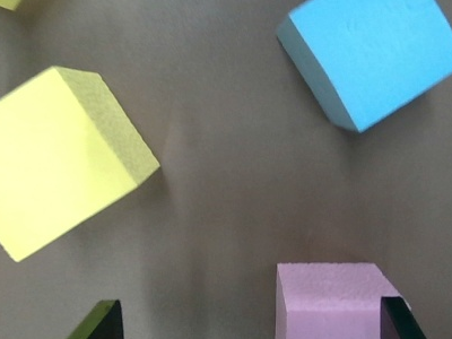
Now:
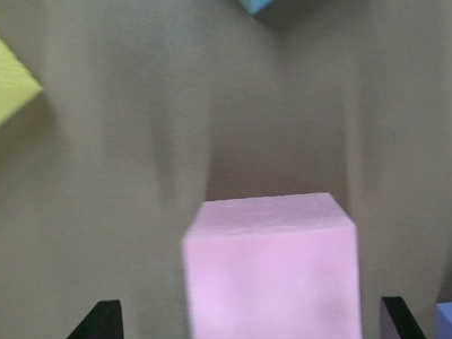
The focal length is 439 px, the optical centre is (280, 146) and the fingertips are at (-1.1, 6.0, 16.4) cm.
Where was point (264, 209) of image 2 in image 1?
[332, 279]
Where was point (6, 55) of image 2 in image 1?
[139, 140]
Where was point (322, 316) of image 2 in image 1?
out of view
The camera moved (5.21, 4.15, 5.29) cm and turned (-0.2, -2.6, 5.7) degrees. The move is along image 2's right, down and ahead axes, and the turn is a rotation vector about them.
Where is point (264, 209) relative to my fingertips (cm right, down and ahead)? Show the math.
In image 1: (332, 279)
Lens distortion: small
Without the rotation = (332, 279) rotated by (0.2, 2.6, -5.7) degrees = (365, 271)
Disparity in x = 365 - 264 = 101 px
Pixels from centre = 365 - 280 = 85 px
Depth = (focal length · move right - pixels from centre · move ahead) / disparity = (439 · 5.21 - 85 · 5.29) / 101 = (2287.19 - 449.65) / 101 = 1837.54 / 101 = 18.2 cm
Right of the camera = (x - centre x) · depth / focal length = (264 - 280) · 18.2 / 439 = -0.7 cm
Down from the camera = (y - centre y) · depth / focal length = (209 - 146) · 18.2 / 439 = 2.6 cm
Offset = (right, down, depth) - fingertips = (-0.7, 2.6, 18.2) - (-1.1, 6.0, 16.4) = (0.4, -3.4, 1.8) cm
If I closed now, would that point be between the fingertips? no
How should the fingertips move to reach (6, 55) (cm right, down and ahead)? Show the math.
In image 1: (139, 140)
Lens distortion: small
Without the rotation = (139, 140) rotated by (0.2, 2.6, -5.7) degrees = (161, 151)
Disparity in x = 161 - 6 = 155 px
Pixels from centre = 161 - 280 = -119 px
Depth = (focal length · move right - pixels from centre · move ahead) / disparity = (439 · 5.21 - (-119) · 5.29) / 155 = (2287.19 - (-629.51)) / 155 = 2916.7 / 155 = 18.8 cm
Right of the camera ≈ -11.9 cm
Down from the camera ≈ -3.9 cm
Offset = (right, down, depth) - fingertips = (-11.9, -3.9, 18.8) - (-1.1, 6.0, 16.4) = (-10.8, -9.9, 2.4) cm
If I closed now, would that point be between the fingertips? no
